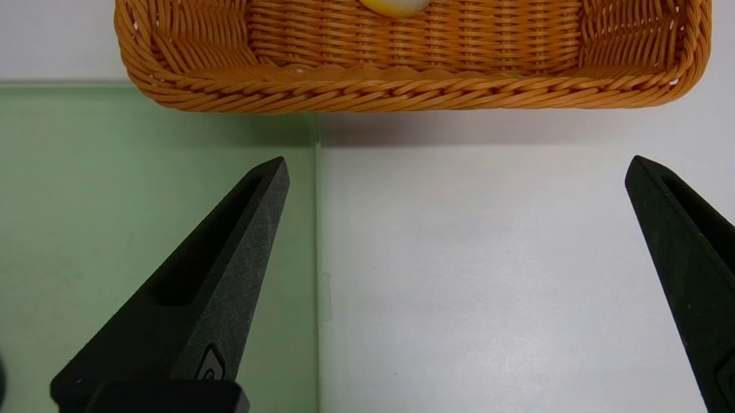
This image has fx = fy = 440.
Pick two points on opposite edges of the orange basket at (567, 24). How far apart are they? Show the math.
Actual size ≈ 29.1 cm
Opposite edges: (115, 27), (710, 27)
Size in pixels = 710 - 115 = 595 px
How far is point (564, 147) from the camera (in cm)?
31.2
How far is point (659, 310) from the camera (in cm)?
30.8
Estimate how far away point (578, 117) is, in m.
0.314
